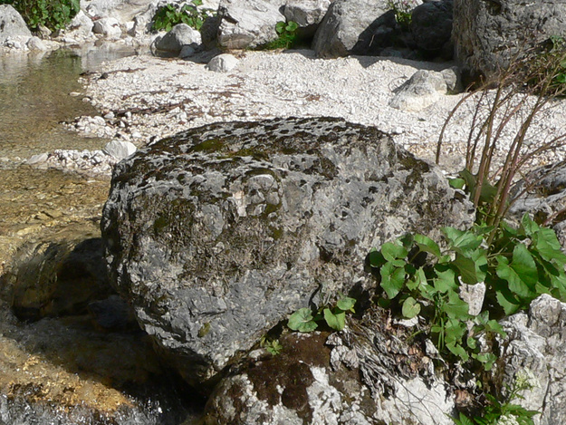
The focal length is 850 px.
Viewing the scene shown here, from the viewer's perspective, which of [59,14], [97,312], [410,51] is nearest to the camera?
[97,312]

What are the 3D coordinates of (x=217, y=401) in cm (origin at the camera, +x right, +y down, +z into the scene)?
(-28, 82, 361)

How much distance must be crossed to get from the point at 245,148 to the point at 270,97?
5416 millimetres

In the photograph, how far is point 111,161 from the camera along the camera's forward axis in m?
7.02

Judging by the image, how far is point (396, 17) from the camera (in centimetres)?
1109

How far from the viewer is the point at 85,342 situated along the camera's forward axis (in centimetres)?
436

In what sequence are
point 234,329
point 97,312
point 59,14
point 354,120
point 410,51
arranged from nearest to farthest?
point 234,329, point 97,312, point 354,120, point 410,51, point 59,14

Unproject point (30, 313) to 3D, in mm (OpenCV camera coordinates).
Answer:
(-1392, 561, 4639)

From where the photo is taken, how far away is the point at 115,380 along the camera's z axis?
4045mm

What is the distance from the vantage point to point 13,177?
6.60m

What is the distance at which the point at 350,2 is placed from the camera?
1121 cm

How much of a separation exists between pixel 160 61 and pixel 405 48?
3306 millimetres

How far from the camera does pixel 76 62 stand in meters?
11.8

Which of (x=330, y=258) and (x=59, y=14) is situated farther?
(x=59, y=14)

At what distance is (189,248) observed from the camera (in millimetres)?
3614

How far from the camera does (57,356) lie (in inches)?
166

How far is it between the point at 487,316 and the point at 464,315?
237 millimetres

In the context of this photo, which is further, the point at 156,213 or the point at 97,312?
the point at 97,312

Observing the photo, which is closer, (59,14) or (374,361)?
(374,361)

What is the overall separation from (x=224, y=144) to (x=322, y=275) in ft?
2.65

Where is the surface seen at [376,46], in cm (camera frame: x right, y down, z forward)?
(118, -208, 1107)

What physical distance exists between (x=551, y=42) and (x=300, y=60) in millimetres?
3188

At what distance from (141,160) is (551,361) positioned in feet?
6.97
